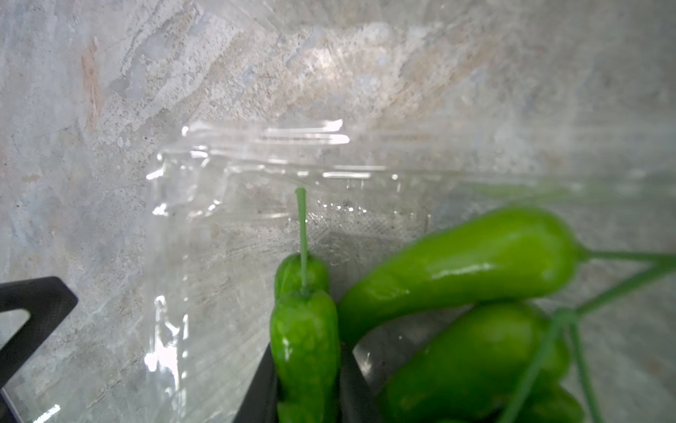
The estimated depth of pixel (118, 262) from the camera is 15 cm.
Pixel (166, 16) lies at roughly 13 cm from the camera.
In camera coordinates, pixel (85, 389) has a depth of 17 cm.
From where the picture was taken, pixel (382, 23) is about 10 cm away.
